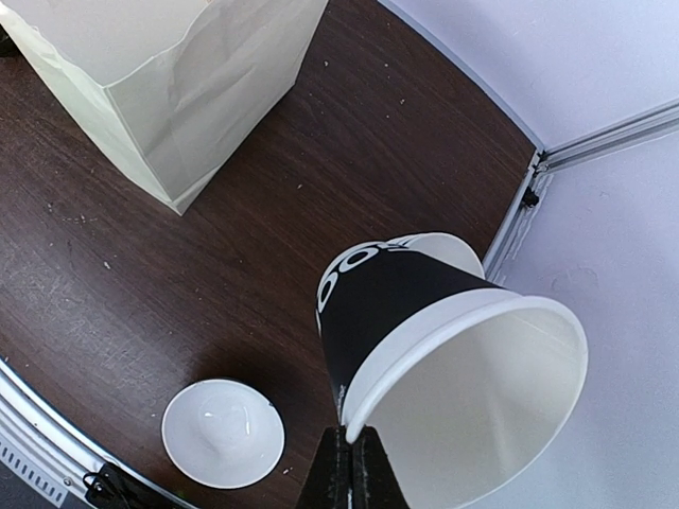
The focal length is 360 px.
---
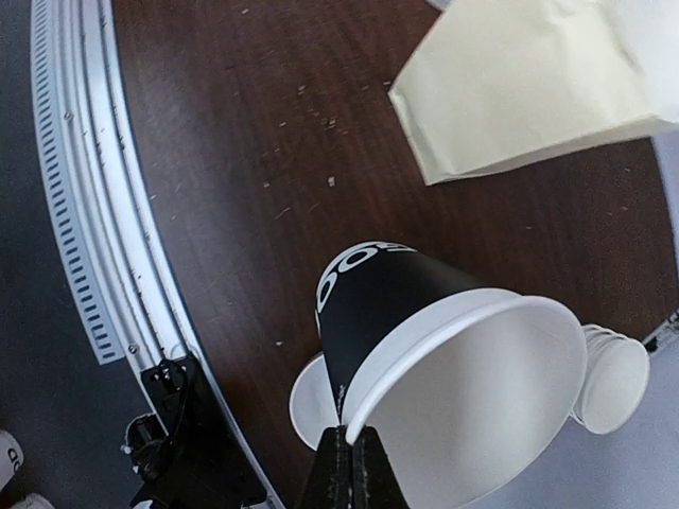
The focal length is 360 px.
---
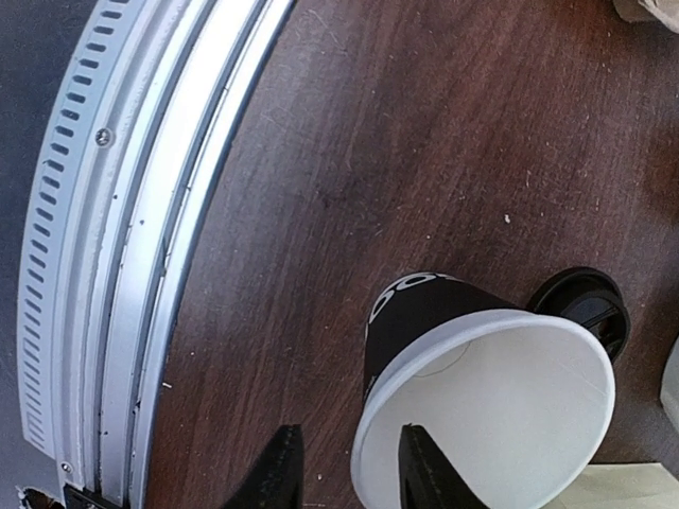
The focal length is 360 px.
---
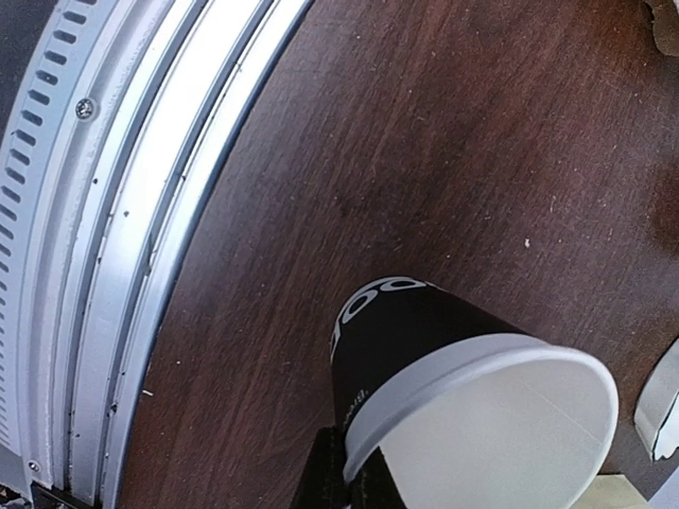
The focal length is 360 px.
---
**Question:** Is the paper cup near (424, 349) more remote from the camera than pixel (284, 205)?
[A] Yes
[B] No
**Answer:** [B]

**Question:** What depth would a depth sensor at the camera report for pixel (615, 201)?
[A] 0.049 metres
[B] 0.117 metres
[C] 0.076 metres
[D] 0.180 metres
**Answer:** [D]

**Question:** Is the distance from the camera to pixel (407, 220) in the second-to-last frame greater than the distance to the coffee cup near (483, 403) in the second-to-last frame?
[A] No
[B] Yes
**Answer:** [B]

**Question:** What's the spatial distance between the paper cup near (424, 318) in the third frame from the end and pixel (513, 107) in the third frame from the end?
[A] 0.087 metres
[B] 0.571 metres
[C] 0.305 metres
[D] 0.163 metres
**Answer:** [D]

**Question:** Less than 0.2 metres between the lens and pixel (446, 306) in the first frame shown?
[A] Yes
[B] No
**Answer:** [A]

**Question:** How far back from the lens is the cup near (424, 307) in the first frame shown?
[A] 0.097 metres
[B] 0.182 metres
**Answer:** [A]

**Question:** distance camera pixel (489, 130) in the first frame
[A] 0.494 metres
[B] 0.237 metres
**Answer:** [A]

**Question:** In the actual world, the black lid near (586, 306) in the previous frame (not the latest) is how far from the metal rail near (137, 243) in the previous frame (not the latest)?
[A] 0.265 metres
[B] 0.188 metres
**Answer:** [A]

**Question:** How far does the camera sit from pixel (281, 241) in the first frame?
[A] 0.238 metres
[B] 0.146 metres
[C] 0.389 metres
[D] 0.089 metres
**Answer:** [C]

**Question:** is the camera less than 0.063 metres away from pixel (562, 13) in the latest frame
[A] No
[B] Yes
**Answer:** [A]

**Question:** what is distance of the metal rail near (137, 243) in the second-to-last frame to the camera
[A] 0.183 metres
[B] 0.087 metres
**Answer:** [A]

